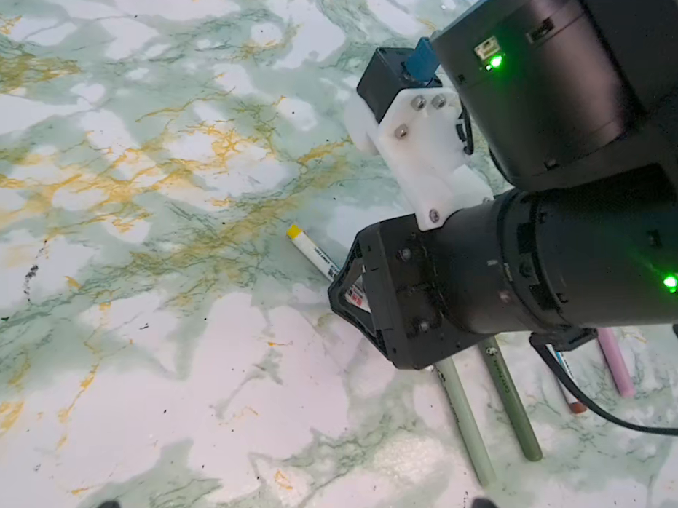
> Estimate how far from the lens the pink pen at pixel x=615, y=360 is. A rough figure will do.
0.40 meters.
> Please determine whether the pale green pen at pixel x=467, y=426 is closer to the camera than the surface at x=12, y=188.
No.
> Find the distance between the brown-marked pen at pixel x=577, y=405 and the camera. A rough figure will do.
0.37 meters.
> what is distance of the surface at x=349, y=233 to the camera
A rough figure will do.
0.35 meters.
